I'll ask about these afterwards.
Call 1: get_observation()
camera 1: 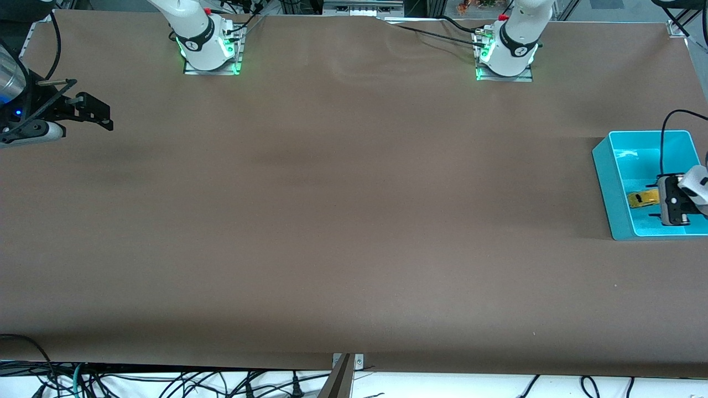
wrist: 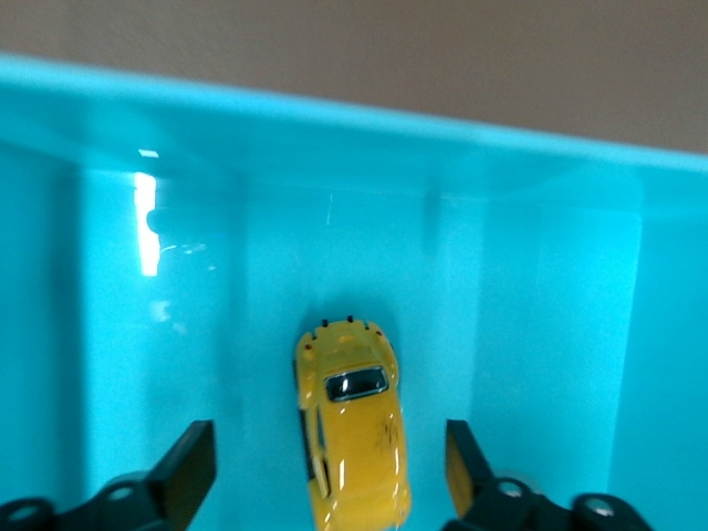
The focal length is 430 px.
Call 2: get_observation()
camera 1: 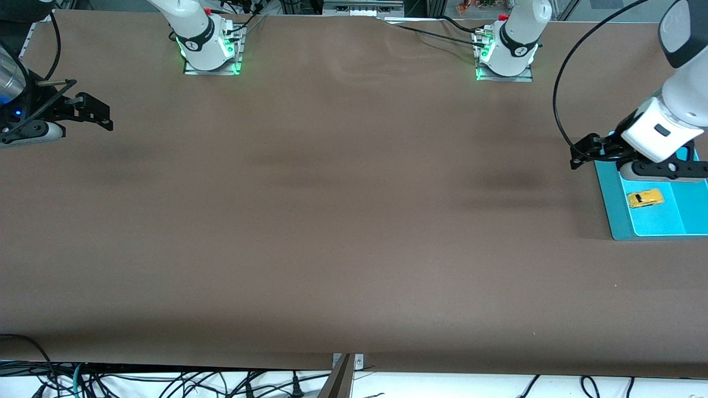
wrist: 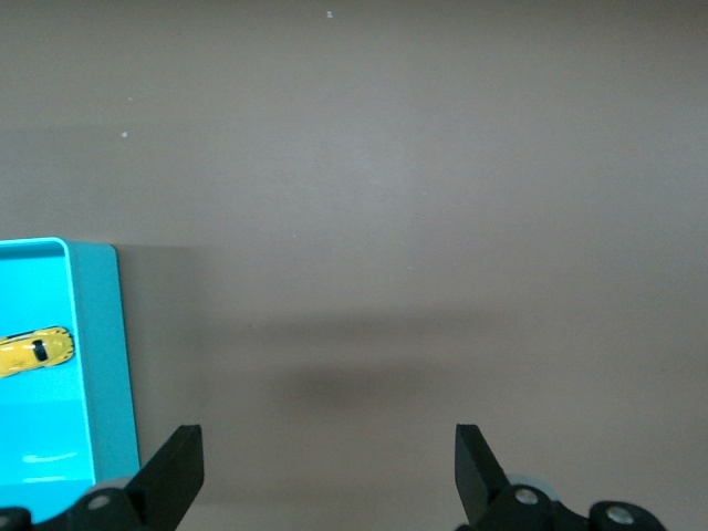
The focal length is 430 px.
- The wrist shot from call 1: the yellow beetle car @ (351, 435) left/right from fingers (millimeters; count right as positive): +8
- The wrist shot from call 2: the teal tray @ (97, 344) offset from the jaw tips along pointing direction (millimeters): 296
